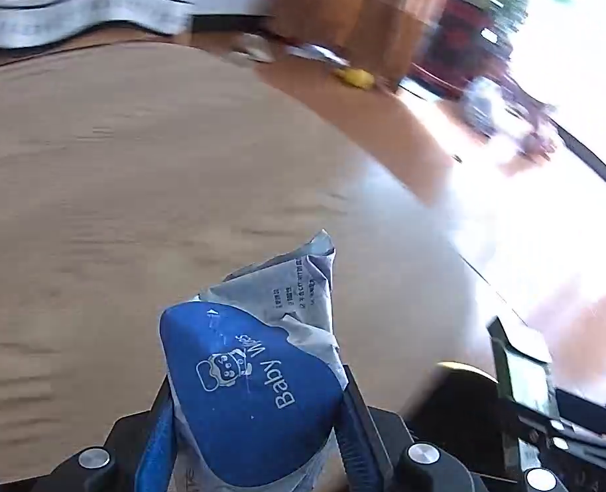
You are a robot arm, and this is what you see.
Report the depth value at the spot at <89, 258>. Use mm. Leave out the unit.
215
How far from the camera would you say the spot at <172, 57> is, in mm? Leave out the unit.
451
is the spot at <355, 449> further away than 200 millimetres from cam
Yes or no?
No.
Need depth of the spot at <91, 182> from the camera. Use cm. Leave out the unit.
25.9
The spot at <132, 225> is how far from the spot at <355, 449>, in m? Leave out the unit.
0.206
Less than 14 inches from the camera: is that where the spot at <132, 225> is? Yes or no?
Yes.
